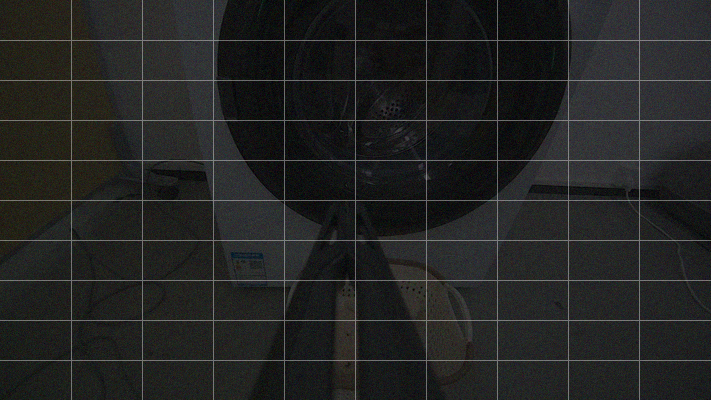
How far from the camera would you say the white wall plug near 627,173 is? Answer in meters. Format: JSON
{"result_m": 1.132}
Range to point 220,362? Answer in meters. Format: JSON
{"result_m": 0.522}
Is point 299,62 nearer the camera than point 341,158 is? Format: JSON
{"result": true}
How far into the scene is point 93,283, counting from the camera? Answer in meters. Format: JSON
{"result_m": 0.647}
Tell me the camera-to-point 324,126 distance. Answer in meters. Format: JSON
{"result_m": 0.477}
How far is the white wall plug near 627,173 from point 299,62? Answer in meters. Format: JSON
{"result_m": 1.466}
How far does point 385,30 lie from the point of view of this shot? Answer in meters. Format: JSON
{"result_m": 0.397}
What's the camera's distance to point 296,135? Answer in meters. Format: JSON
{"result_m": 0.446}
